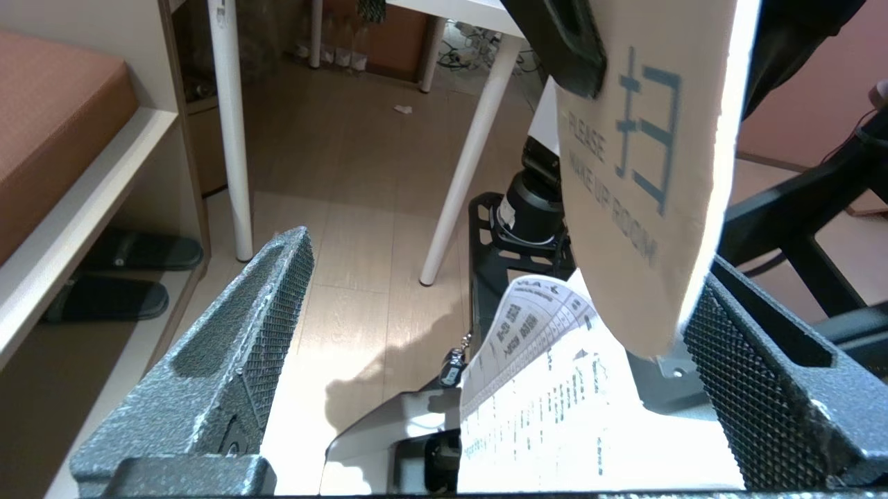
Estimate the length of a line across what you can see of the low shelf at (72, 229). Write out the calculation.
True span: about 6.8 cm
Edges: (49, 213), (92, 244)
Apparent span = sqrt((92 - 49)^2 + (244 - 213)^2) = 53 px
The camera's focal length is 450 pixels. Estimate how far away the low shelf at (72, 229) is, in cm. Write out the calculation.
Distance = focal length * true span / apparent span = 450 * 6.8 / 53 = 57.7 cm
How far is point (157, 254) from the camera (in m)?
0.950
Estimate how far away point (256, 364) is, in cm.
8.2
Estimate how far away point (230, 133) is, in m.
0.852
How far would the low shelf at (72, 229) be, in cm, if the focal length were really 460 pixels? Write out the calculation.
Distance = focal length * true span / apparent span = 460 * 6.8 / 53 = 59.0 cm
